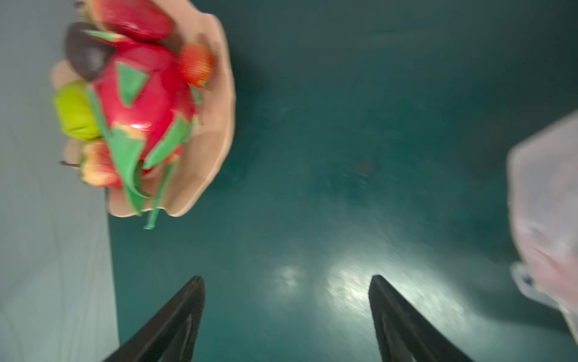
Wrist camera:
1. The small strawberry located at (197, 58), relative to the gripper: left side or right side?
left
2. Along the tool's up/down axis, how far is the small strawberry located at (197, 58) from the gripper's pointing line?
up by 96 mm
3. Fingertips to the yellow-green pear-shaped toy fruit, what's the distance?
293 mm
